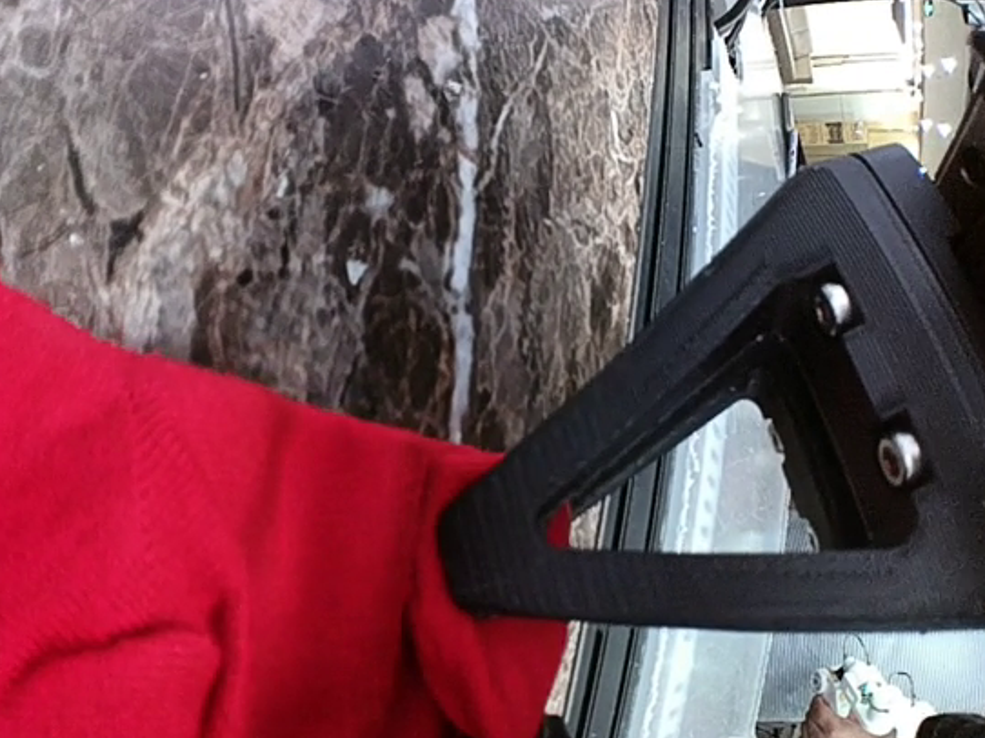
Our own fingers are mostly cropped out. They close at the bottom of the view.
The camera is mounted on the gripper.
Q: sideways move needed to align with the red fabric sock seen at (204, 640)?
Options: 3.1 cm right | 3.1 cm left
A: 3.1 cm left
